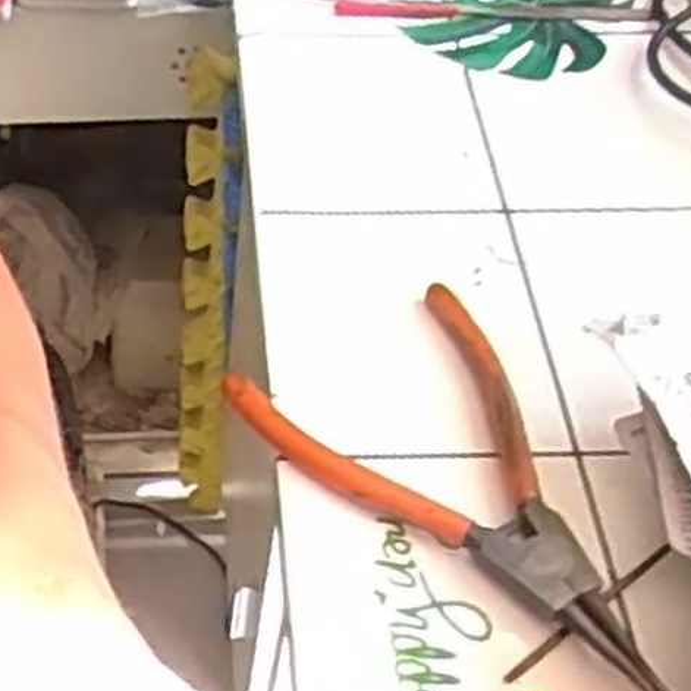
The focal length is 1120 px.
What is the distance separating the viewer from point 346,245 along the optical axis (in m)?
0.451

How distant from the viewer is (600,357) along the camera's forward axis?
0.389 meters

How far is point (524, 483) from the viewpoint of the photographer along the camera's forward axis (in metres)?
0.371

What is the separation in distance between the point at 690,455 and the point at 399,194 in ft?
0.550

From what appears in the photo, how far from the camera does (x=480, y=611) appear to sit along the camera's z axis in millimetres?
351

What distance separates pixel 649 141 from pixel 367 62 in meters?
0.127

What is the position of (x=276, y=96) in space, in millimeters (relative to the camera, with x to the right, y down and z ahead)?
(-32, -111, 505)

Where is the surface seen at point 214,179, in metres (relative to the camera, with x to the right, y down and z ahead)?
(-0.097, -0.121, 0.823)

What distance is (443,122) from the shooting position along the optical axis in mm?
494

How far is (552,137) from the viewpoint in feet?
1.642

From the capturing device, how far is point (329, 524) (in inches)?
14.67

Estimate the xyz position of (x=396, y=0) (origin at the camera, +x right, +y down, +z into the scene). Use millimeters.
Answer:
(22, -163, 551)

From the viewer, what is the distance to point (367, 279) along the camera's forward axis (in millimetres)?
445

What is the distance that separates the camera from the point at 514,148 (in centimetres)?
49.5

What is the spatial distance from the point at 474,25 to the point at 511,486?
26.2cm
